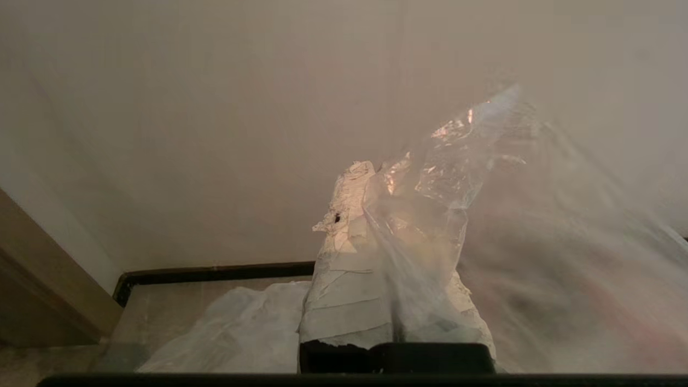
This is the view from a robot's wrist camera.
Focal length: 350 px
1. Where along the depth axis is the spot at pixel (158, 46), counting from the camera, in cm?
About 49.1 centimetres.
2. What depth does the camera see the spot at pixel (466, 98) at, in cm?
That's 57.5 centimetres.
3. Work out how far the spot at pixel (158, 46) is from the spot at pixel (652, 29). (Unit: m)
roughly 0.714 metres
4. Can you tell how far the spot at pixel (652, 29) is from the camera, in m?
Around 0.519 metres.
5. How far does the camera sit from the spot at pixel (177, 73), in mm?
It's roughly 518 millimetres from the lens.
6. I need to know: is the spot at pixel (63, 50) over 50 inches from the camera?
No.
